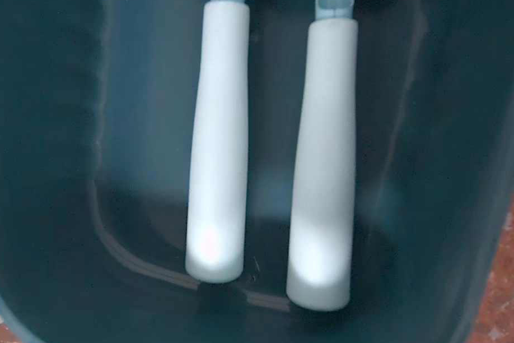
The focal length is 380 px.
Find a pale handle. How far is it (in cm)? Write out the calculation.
Pixel: (324, 175)
Edge pixels: (296, 162), (355, 165)
Apparent span = sqrt((355 - 296)^2 + (165 - 162)^2) = 59 px
True span: about 2.2 cm
Distance from the camera = focal length * true span / apparent span = 380 * 2.2 / 59 = 14.2 cm
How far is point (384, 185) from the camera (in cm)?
15.8
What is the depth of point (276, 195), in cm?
16.9
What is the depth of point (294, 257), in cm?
15.2
